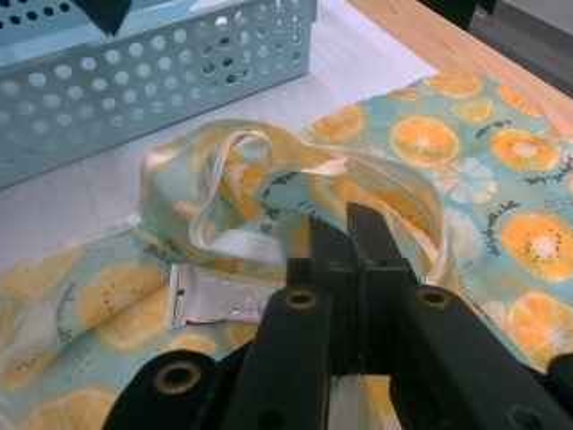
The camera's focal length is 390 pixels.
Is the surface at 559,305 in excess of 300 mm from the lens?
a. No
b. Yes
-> a
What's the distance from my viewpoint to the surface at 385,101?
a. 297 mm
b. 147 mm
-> a
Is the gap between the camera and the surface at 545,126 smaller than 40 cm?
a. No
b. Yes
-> b
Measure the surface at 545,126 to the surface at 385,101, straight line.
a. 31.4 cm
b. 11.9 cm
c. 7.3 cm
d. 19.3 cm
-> b
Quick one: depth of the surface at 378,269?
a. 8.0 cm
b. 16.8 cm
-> a
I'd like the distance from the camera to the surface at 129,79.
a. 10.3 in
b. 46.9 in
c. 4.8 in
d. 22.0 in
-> a
